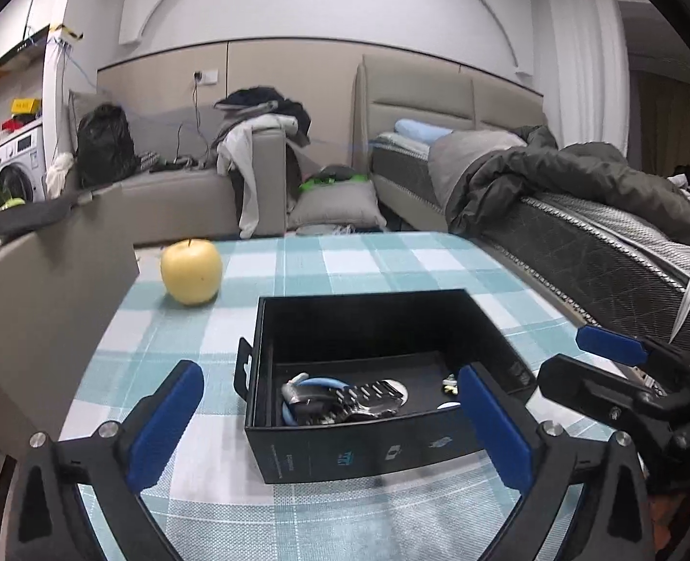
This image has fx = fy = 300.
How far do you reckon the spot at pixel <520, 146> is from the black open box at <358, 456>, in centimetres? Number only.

79.9

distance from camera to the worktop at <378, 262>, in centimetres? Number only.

44.5

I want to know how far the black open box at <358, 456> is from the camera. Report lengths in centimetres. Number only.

14.8

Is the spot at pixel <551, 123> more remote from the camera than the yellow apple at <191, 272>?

yes

